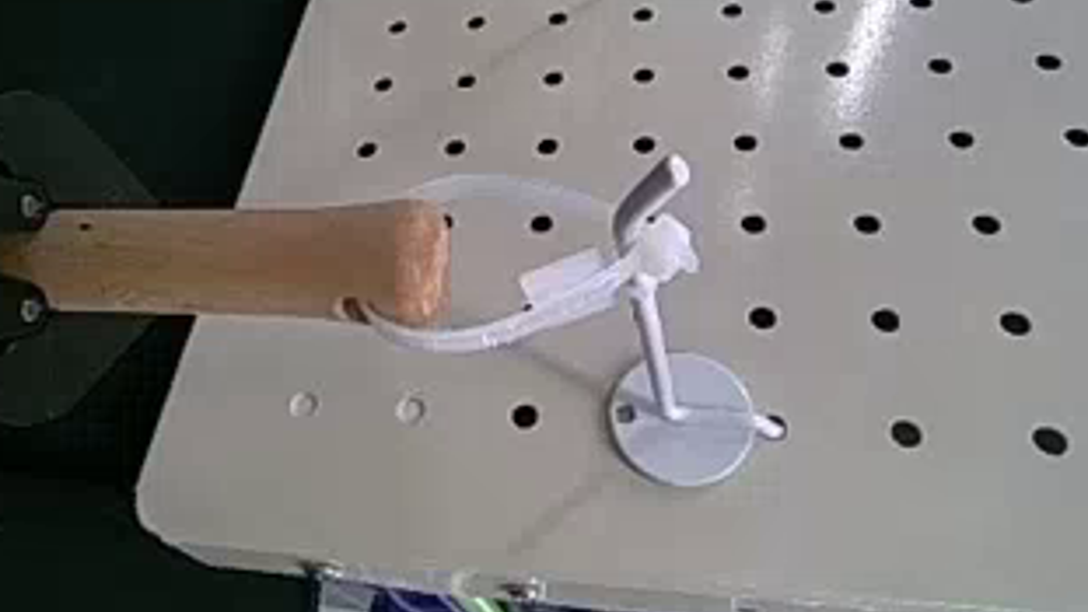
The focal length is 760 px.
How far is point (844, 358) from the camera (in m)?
0.181
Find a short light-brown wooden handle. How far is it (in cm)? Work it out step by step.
Pixel: (250, 260)
Edges: (178, 211), (178, 312)
Size in the image = 312 - 211 = 101 px
True size ≈ 1.5 cm
Distance from the camera = focal length × true size / size in the image = 760 × 1.5 / 101 = 11.3 cm
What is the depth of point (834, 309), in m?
0.188
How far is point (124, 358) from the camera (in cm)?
23.1
